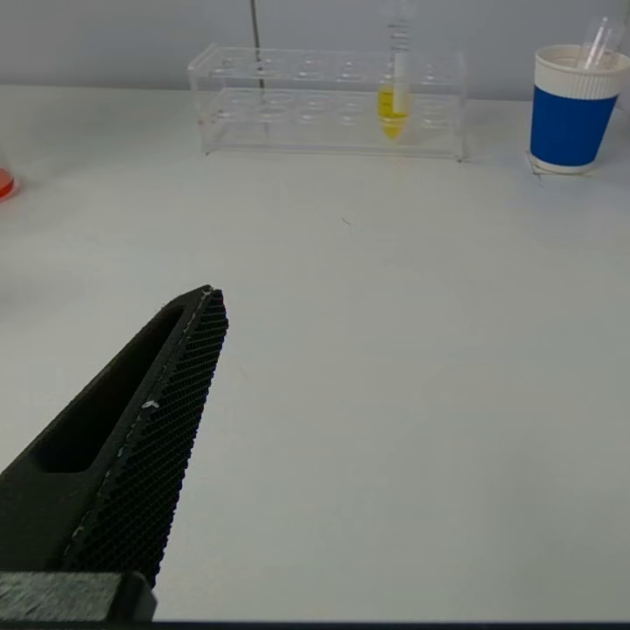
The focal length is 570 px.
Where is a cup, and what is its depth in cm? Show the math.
Position in the image: (577, 90)
Opposite edges: (574, 174), (583, 67)
Apparent size = sqrt((583 - 574)^2 + (174 - 67)^2) = 107 px
Actual size: about 9.0 cm
Distance = focal length * actual size / apparent size = 570 * 9.0 / 107 = 47.9 cm
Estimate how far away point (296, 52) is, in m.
0.64
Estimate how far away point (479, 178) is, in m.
0.49
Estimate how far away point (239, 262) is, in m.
0.38
